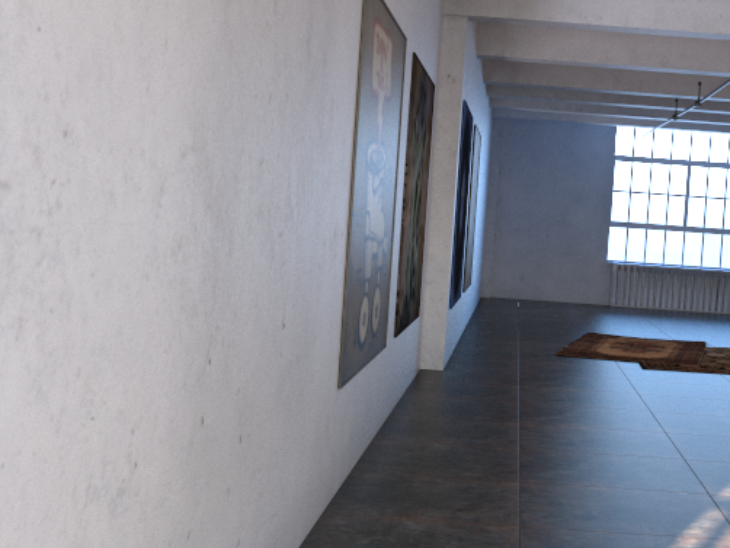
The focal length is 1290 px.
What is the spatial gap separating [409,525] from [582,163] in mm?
19733

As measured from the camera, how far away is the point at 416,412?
9.88m

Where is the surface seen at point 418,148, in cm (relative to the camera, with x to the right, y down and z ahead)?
(43, -102, 1052)

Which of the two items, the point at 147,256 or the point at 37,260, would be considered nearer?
the point at 37,260

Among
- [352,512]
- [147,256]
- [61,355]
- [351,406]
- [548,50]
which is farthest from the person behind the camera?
[548,50]

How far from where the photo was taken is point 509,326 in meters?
18.6

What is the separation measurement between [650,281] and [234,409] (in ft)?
70.9

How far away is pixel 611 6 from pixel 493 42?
3.13m

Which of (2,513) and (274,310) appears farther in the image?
(274,310)

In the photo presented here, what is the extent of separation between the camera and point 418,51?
9.94 m

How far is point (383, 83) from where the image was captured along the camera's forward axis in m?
7.67

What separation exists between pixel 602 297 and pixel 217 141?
22182 millimetres

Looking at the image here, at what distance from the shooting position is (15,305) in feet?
7.71

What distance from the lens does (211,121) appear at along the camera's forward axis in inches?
143

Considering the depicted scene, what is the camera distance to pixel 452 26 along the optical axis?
12547 mm

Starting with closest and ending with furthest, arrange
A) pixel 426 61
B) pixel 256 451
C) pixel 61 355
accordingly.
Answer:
pixel 61 355 → pixel 256 451 → pixel 426 61

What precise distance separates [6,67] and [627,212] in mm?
23797

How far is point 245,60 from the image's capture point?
13.1ft

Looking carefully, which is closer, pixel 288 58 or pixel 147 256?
pixel 147 256

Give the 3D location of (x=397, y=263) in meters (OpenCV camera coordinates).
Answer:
(0.24, -0.07, 9.50)

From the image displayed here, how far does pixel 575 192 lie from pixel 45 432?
23.3 metres

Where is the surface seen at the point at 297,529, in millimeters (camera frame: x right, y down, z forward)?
(-286, 1110, 5683)

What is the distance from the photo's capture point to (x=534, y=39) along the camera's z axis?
1520cm
